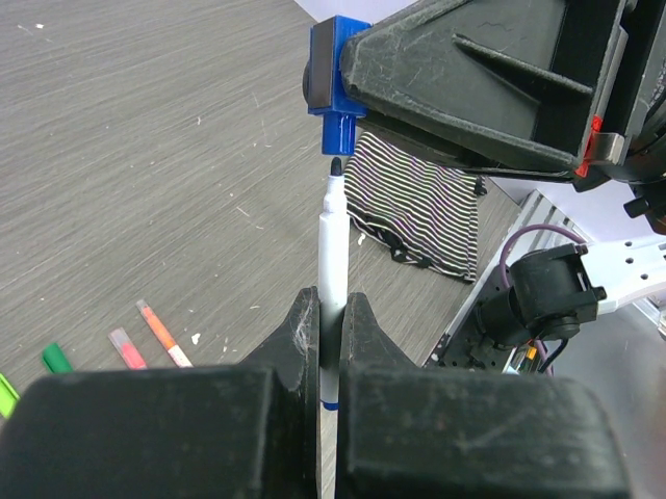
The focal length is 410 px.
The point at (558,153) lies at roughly 5 inches from the camera.
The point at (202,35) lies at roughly 23 inches from the camera.
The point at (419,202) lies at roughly 22 inches from the camera.
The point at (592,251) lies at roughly 15 inches from the camera.
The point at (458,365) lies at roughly 18 inches from the camera.
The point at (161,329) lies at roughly 14 inches from the camera.
